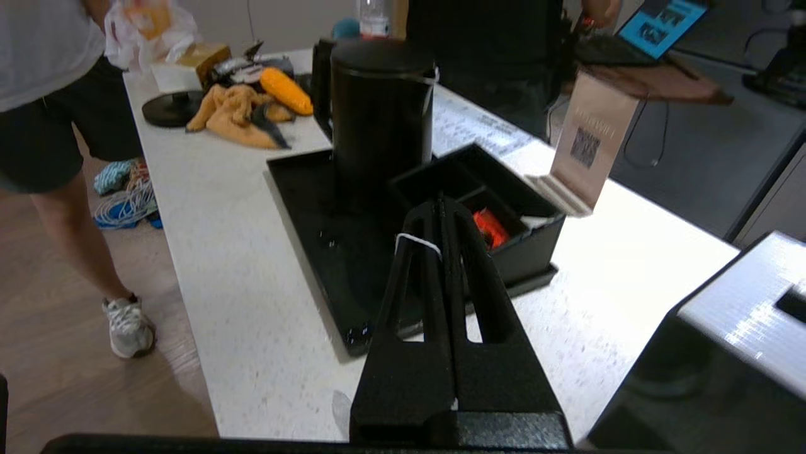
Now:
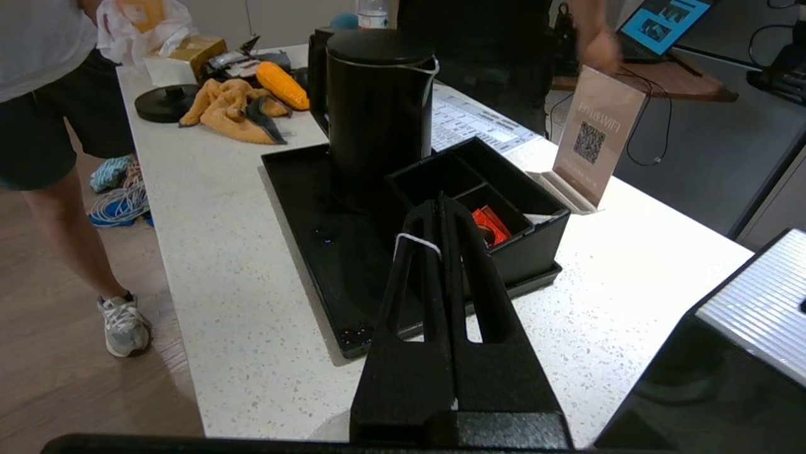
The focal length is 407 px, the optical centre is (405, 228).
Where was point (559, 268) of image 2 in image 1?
[555, 270]
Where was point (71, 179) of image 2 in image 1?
[78, 182]
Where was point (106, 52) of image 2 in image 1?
[113, 59]
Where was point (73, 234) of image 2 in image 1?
[80, 236]
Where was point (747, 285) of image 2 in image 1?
[727, 285]
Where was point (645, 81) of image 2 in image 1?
[642, 85]
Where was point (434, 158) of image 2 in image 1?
[435, 164]
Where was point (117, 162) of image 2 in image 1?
[120, 166]
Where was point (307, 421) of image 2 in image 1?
[314, 416]
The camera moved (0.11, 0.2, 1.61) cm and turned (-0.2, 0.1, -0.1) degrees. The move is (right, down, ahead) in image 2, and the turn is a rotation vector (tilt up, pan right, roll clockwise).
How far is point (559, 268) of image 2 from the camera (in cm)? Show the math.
Match in image 1: (555, 270)
Lens distortion: small
With the camera's turn undone = (555, 270) rotated by (0.2, -0.1, 0.1) degrees = (554, 269)
Parallax in x = 554 - 559 = -5 px, too small to triangulate
Estimated depth ≈ 41.9 cm
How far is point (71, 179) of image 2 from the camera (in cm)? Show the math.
Match in image 1: (78, 182)
Lens distortion: small
With the camera's turn undone = (78, 182) rotated by (0.2, -0.1, 0.1) degrees = (77, 180)
Parallax in x = 77 - 71 = 6 px, too small to triangulate
Estimated depth ≈ 106.0 cm
